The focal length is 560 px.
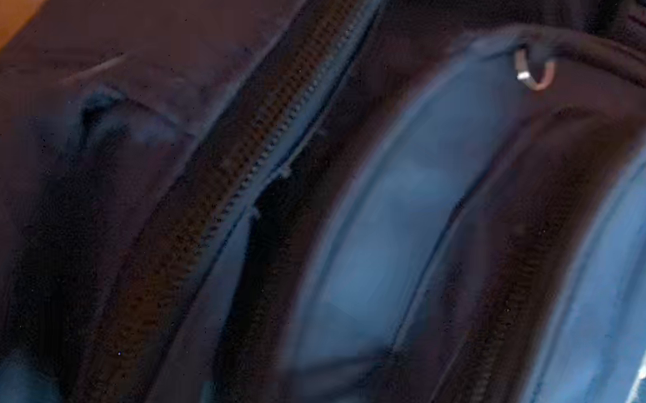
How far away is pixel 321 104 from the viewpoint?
0.114 meters

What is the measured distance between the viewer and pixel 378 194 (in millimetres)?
113

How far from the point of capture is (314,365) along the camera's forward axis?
0.114 meters

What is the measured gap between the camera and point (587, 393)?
118 mm

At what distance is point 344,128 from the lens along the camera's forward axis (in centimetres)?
12.1

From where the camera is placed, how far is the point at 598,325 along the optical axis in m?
0.114

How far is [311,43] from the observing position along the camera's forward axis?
4.59 inches

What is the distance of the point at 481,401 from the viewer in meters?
0.109

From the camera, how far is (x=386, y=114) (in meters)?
0.113
